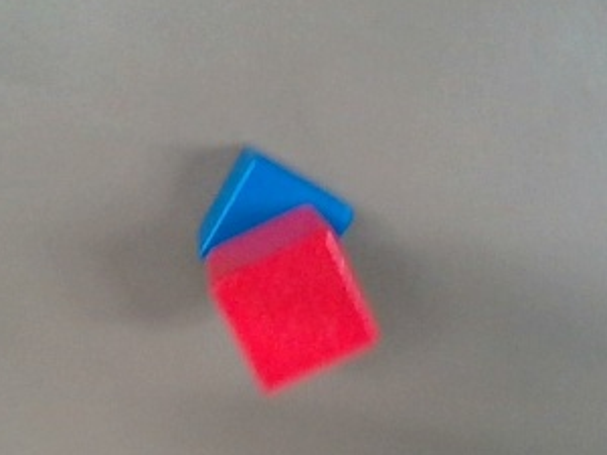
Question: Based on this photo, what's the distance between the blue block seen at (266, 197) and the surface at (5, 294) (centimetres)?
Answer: 14.2

